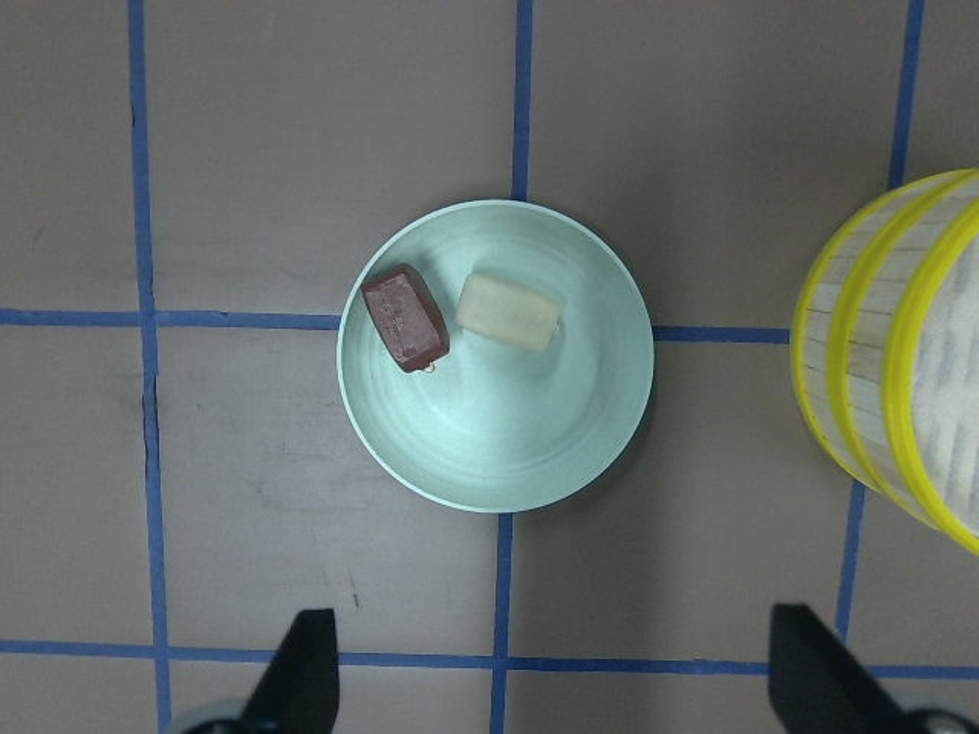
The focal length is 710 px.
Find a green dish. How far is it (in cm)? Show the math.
Pixel: (508, 428)
Edge pixels: (337, 356), (652, 356)
Size in the image = 652 - 337 = 315 px
Actual size ≈ 19.9 cm
Depth = focal length × actual size / size in the image = 710 × 19.9 / 315 = 44.9 cm
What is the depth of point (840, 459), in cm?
44.2
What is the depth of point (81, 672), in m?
0.505
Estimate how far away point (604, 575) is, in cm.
49.3
